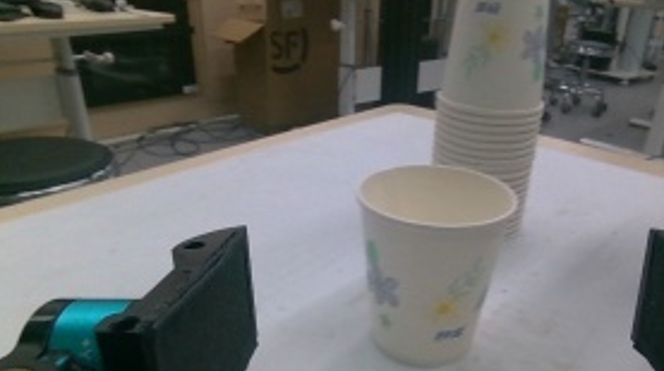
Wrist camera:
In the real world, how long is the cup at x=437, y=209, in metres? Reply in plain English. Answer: Physically, the cup at x=437, y=209 is about 0.100 metres in length.
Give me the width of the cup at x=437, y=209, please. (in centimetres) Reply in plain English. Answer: The span of the cup at x=437, y=209 from edge to edge is 5.6 centimetres.
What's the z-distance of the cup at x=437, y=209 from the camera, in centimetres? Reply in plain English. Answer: From where the picture was taken, the cup at x=437, y=209 is about 27.3 centimetres away.
